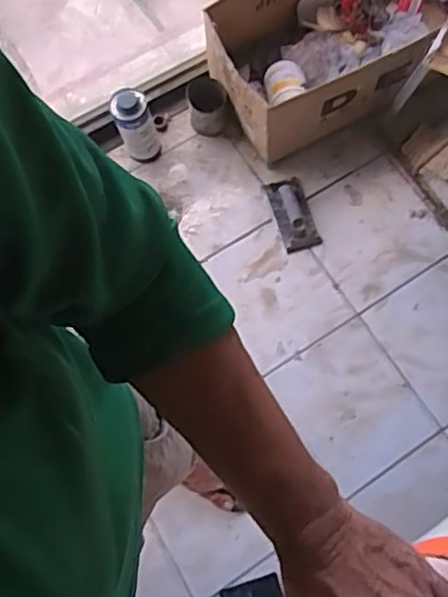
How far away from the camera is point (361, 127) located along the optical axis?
1.57 m

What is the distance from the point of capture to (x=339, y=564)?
0.43 m

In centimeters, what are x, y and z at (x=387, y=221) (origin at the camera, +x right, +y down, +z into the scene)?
(39.4, -18.6, 150.2)

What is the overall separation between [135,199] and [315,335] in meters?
1.08

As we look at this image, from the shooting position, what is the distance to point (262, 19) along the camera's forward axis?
1.52 metres

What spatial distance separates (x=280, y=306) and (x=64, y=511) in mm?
1097

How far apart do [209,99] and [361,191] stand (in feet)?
1.45

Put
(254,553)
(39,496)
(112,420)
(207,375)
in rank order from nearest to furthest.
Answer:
(39,496), (207,375), (112,420), (254,553)

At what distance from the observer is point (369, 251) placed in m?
1.48

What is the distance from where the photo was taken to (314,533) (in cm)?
43.6

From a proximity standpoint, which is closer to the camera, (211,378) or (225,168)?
(211,378)

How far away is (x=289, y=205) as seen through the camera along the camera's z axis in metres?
1.49

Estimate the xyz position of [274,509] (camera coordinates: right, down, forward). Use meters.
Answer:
(0.035, 0.138, 0.438)

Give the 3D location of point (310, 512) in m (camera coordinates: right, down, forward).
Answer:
(0.058, 0.141, 0.439)

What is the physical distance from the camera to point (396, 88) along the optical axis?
1.42 m

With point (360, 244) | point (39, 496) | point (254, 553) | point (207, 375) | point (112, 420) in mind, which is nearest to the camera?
point (39, 496)

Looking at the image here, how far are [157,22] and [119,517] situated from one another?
2.29m

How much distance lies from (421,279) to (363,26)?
66.1cm

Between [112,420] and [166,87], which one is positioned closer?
[112,420]

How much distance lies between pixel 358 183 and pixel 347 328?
1.227 feet

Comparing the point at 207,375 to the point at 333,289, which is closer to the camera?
the point at 207,375

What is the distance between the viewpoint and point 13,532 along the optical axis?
0.33 metres

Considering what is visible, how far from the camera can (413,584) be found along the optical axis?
0.43 meters
